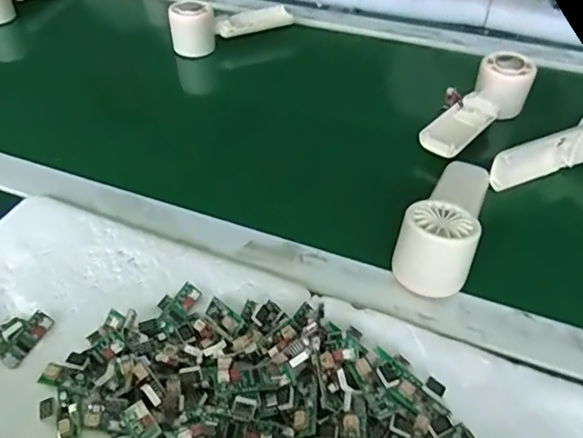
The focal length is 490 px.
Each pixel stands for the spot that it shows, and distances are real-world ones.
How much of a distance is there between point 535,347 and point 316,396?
167mm

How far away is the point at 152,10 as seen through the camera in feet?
2.67

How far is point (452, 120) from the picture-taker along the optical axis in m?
0.50

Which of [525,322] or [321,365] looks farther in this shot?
[525,322]

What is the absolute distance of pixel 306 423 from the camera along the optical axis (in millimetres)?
277

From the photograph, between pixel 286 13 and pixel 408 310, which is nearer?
pixel 408 310

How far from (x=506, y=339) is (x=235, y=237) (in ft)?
0.73

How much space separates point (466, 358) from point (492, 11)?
21.02 inches

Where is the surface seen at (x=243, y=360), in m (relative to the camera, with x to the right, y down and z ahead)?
(-0.031, 0.092, 0.322)

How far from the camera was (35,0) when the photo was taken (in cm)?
77.0

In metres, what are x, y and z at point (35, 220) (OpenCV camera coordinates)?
(-0.217, 0.002, 0.418)

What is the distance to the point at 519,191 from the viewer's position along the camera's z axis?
1.665 ft

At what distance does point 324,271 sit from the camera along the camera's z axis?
39.6cm

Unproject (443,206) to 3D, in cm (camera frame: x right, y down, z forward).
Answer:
(11.6, -1.0, 37.8)

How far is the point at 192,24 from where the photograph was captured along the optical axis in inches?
24.61

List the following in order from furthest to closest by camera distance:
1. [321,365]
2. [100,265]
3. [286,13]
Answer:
[286,13] → [100,265] → [321,365]

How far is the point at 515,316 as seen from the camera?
14.30 inches

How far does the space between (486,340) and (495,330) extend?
1.1 centimetres

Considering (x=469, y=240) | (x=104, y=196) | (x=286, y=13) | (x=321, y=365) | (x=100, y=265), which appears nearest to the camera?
(x=321, y=365)

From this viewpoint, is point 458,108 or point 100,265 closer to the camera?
point 100,265

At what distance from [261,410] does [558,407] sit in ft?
0.61

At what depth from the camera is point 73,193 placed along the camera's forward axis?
17.82 inches

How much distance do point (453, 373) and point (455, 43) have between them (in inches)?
19.82
